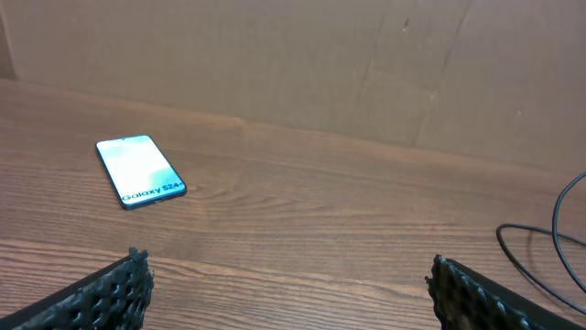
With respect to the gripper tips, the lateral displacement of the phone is 18.1 cm to the left.
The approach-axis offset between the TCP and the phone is 25.0 cm.
